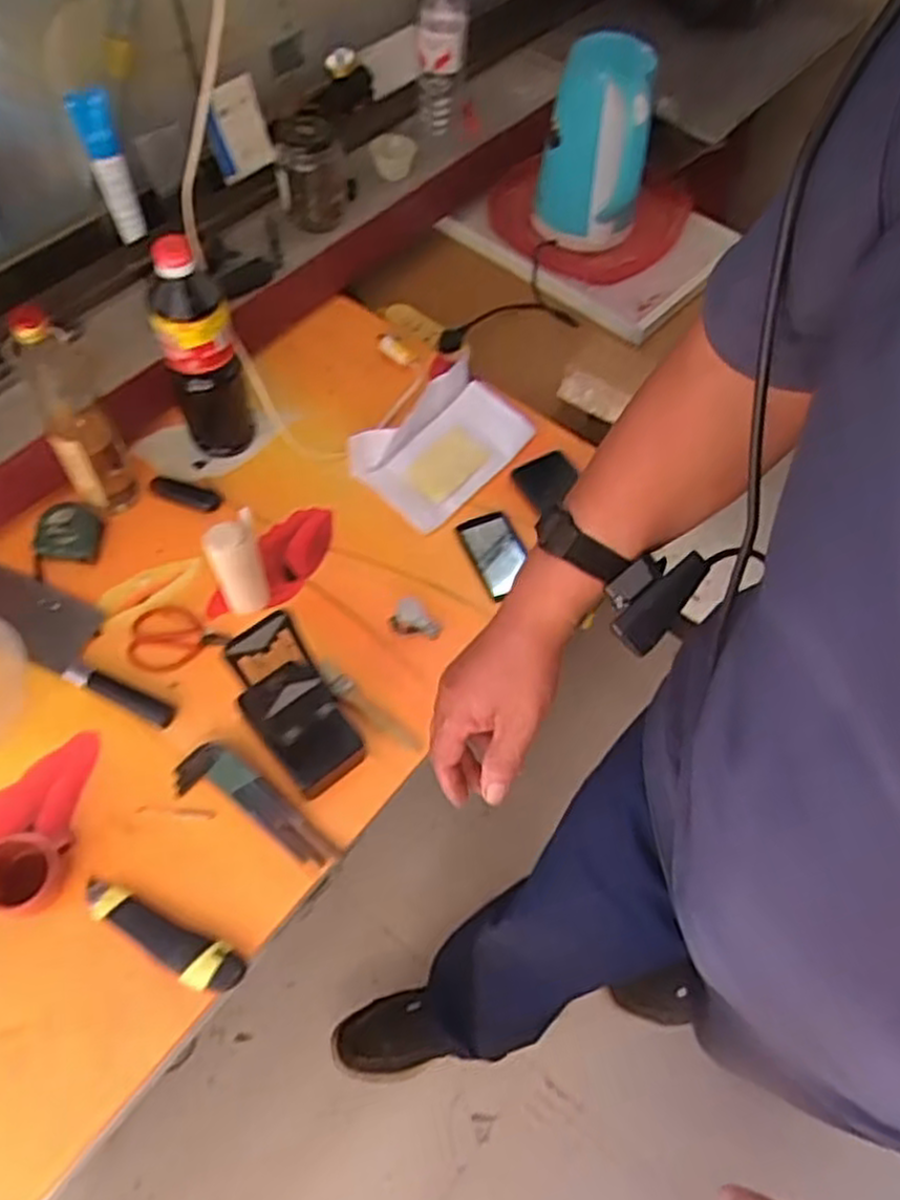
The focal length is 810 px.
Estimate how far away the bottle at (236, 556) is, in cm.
82.6
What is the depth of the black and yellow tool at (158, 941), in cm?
69.4
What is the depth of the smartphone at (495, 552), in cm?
92.2
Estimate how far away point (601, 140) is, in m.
1.012
